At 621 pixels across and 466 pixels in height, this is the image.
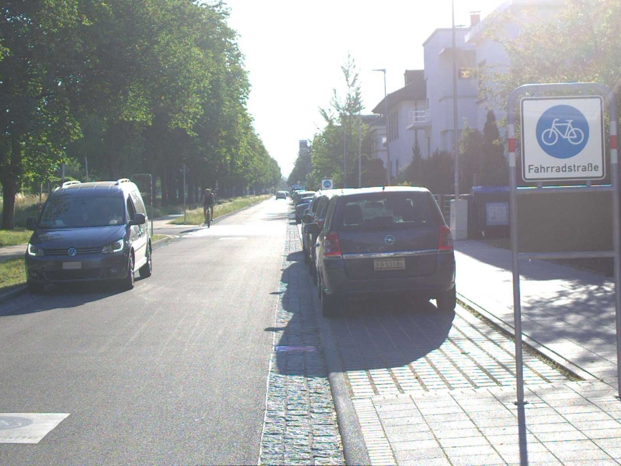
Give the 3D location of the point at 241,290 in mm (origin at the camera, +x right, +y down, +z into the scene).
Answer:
(-1132, 933, 21693)

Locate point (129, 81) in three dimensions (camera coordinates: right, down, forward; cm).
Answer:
(-614, -512, 4509)

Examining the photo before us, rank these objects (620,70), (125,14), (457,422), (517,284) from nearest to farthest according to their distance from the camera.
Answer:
(457,422), (517,284), (620,70), (125,14)

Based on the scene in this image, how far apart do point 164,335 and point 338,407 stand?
17.4ft

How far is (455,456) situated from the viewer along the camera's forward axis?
7.98 m

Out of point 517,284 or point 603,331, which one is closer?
point 603,331

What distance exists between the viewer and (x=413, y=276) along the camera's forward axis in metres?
16.5

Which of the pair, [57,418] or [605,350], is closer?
[57,418]

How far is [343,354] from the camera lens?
13417 millimetres

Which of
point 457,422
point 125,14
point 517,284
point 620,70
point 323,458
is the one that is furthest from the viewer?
point 125,14

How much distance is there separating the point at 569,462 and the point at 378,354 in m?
5.58

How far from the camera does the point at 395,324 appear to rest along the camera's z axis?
1581 cm

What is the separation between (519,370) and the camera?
1157 cm

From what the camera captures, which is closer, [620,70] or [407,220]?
[407,220]

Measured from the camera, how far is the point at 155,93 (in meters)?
45.2

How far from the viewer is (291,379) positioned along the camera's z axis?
11788mm

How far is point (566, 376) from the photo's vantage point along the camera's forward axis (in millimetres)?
11189

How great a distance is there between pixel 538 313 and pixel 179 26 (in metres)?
31.7

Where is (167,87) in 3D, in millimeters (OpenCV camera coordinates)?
(-4873, -4942, 45335)

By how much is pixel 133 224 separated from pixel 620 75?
29.9ft

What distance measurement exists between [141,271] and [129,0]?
2647cm

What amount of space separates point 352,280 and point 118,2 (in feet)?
105

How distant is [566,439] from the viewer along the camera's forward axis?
8339mm
